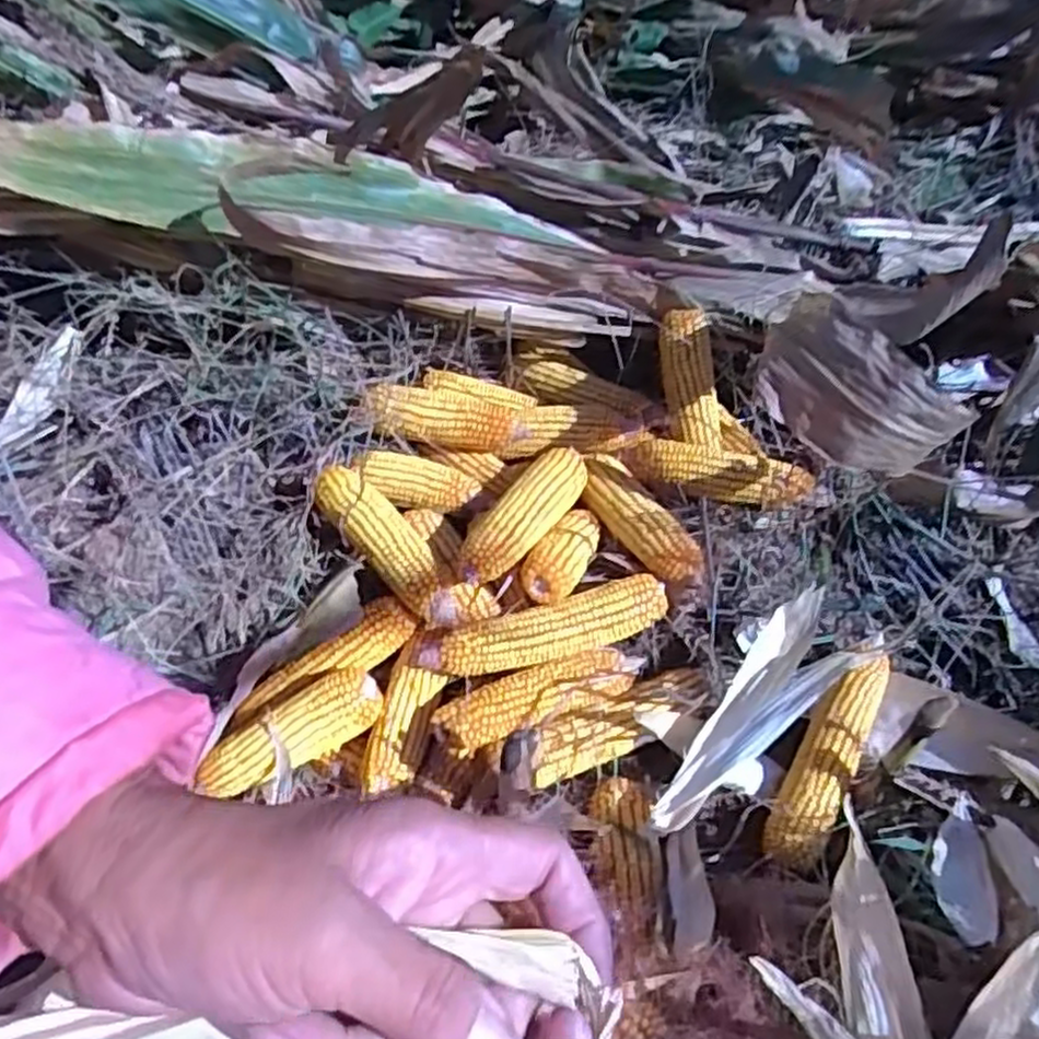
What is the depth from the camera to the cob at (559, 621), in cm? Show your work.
Edges: (423, 669), (667, 596)
Real size parallel to the image plane: about 21.9 cm
Apparent size = sqrt((667 - 423)^2 + (669 - 596)^2) = 255 px
Focal length: about 820 px
Depth = focal length * real size / apparent size = 820 * 21.9 / 255 = 70.4 cm
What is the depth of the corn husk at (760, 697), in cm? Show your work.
Edges: (653, 830), (852, 651)
Real size parallel to the image plane: about 21.8 cm
Apparent size = sqrt((852 - 653)^2 + (830 - 651)^2) = 268 px
Depth = focal length * real size / apparent size = 820 * 21.8 / 268 = 66.7 cm
